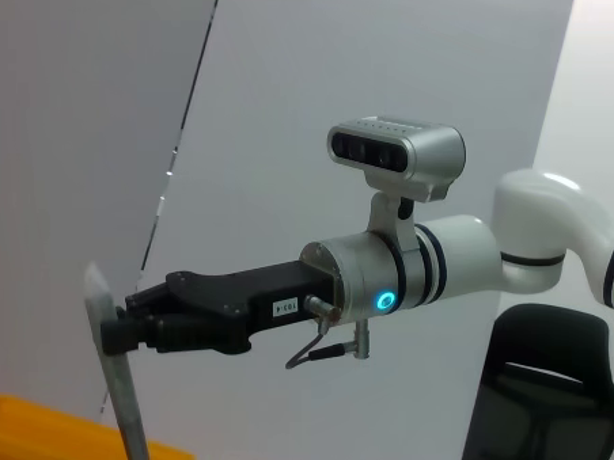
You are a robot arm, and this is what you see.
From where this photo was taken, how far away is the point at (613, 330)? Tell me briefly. Approximately 99.8 inches.
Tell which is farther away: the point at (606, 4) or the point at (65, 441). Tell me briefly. It would be the point at (606, 4).
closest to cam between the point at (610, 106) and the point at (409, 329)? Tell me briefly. The point at (409, 329), I think.
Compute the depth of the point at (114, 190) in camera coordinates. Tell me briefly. It's 34.2 inches away.
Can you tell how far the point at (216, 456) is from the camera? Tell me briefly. About 35.9 inches from the camera.
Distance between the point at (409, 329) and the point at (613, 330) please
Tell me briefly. That's roughly 72.6 inches.
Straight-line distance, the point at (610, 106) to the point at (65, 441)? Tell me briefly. Somewhere around 93.5 inches.
